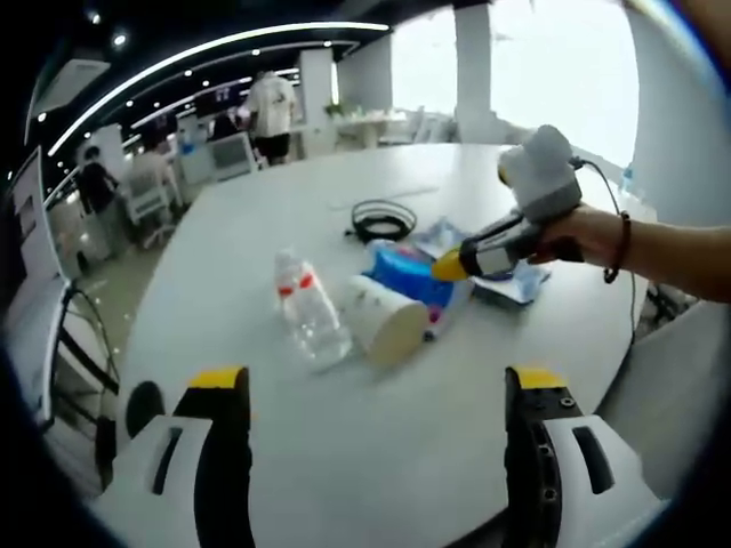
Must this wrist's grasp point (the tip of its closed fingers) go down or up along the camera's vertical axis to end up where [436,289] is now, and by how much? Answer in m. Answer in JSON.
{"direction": "up", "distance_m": 0.027}

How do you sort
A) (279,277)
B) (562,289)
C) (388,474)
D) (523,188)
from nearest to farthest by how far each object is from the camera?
(388,474)
(523,188)
(279,277)
(562,289)

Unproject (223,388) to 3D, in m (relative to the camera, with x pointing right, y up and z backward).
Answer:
(-0.063, -0.050, -0.077)

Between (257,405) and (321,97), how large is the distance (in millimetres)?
5989

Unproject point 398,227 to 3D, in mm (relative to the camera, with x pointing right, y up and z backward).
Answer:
(43, 74, -441)

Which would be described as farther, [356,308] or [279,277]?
[279,277]

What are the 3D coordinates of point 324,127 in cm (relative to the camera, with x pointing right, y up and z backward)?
(-64.2, 181.2, -269.7)

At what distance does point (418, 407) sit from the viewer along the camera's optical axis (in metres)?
0.190

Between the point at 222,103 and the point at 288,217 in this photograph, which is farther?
the point at 222,103

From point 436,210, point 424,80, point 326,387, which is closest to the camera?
point 326,387

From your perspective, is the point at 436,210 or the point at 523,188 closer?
the point at 523,188

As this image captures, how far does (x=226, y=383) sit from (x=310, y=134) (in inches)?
124.65

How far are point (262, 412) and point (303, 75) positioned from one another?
19.811 ft

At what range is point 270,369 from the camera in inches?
8.72

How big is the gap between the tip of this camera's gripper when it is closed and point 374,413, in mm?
100

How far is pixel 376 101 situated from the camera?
4178 mm

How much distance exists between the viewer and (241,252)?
0.398 metres

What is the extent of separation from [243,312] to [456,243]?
33.8 cm

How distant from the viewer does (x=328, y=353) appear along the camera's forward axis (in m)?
0.239

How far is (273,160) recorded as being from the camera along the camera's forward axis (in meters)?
2.275

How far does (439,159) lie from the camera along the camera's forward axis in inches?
34.78

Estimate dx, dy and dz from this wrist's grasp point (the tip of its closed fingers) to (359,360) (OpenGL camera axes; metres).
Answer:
(-0.013, -0.043, -0.109)

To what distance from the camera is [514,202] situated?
1.784ft

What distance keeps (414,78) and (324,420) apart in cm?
439.1

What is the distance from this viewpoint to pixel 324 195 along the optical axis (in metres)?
0.587

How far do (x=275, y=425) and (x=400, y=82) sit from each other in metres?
4.720

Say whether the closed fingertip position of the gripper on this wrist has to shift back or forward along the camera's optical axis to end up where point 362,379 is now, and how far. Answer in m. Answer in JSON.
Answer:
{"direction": "forward", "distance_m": 0.091}
